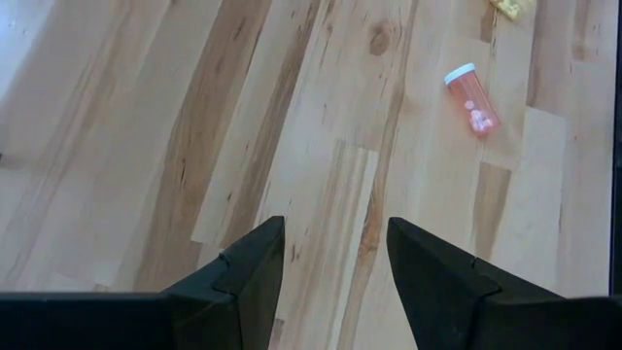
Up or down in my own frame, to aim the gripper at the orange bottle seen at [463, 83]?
up
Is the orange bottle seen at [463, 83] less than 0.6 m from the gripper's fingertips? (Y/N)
Y
